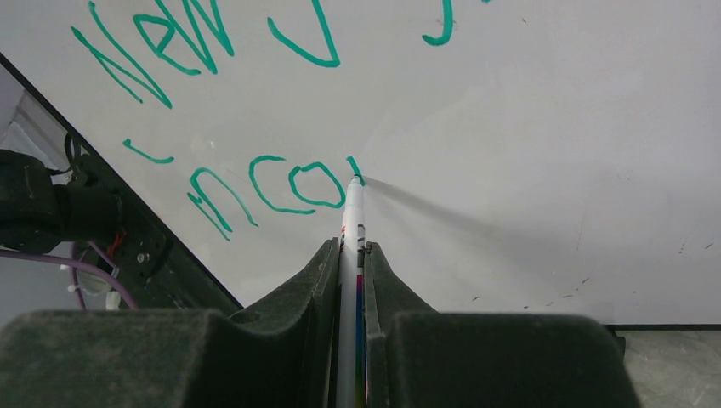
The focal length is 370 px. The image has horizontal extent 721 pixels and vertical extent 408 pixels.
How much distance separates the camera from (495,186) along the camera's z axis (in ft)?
0.590

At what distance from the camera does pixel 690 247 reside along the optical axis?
0.590 ft

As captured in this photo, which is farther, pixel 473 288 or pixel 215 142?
pixel 473 288

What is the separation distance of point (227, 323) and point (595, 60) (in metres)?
0.151

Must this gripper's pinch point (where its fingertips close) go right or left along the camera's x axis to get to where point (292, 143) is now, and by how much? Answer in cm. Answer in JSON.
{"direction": "left", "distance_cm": 3.3}

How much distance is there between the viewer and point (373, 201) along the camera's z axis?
0.203 meters

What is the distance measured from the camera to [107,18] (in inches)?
6.35

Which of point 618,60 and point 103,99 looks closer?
point 618,60

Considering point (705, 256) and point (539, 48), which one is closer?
point (539, 48)

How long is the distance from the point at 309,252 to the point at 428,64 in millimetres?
145

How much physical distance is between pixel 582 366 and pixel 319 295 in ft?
0.221

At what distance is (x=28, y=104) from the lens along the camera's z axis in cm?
54.9

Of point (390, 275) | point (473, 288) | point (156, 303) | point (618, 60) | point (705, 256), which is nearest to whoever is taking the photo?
point (390, 275)

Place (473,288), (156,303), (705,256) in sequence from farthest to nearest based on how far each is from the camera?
1. (156,303)
2. (473,288)
3. (705,256)

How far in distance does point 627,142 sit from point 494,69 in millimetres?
65

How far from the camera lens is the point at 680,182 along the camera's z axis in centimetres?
15.8

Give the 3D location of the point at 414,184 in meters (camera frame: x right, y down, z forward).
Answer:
(0.024, -0.010, 0.189)

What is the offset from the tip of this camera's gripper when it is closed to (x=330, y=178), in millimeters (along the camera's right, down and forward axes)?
(-14, -31, 49)

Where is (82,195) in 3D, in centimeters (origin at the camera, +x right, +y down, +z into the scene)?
(-30.9, -0.8, 39.6)

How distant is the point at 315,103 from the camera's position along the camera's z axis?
0.556ft

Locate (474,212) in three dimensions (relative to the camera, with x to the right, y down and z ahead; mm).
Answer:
(56, 5, 193)

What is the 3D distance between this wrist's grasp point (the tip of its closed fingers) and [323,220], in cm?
7.5

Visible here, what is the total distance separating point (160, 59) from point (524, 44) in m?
0.158

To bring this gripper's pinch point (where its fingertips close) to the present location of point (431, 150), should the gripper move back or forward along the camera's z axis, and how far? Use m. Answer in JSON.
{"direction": "forward", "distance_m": 0.025}

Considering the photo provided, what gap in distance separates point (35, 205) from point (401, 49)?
37.4 cm

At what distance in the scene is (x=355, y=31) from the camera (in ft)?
0.474

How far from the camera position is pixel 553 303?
8.98 inches
